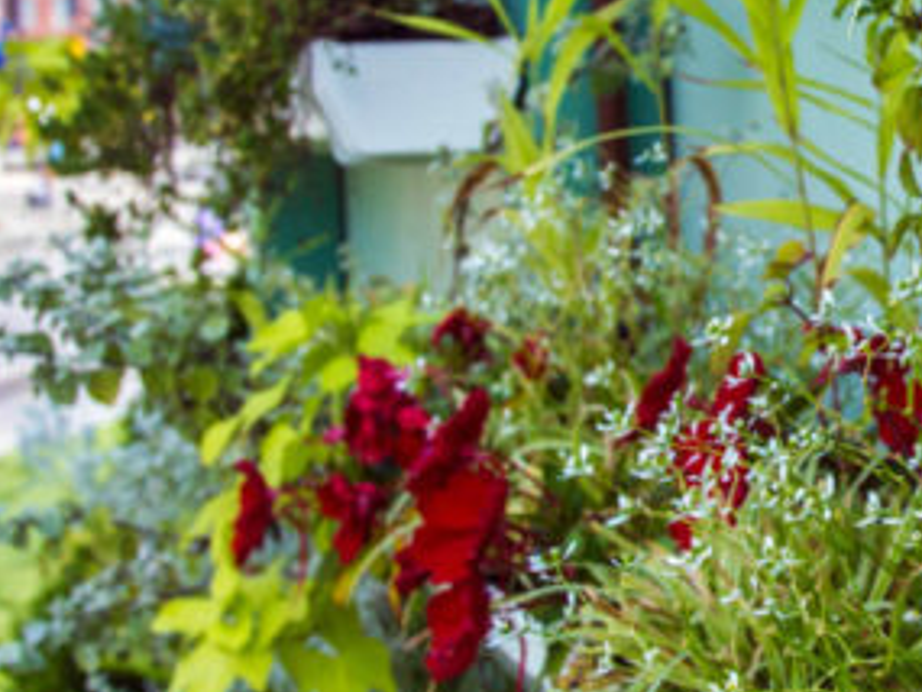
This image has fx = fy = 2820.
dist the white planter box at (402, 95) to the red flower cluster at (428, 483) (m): 0.83
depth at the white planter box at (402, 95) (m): 2.93
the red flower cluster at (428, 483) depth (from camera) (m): 2.19
